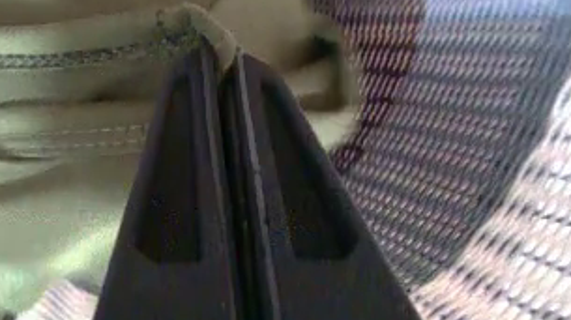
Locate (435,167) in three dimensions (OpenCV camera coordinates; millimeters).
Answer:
(123, 5, 550)

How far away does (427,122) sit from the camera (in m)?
0.584

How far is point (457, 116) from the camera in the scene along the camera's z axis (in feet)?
1.833

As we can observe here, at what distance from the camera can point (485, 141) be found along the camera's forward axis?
20.61 inches

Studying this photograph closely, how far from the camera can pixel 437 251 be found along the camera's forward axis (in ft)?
1.619

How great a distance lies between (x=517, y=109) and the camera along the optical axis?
51.3 centimetres

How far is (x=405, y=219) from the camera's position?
0.532 metres

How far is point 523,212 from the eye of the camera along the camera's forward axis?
46.8cm

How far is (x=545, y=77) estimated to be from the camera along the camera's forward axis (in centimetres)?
50.6

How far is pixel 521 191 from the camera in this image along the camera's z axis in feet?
1.569
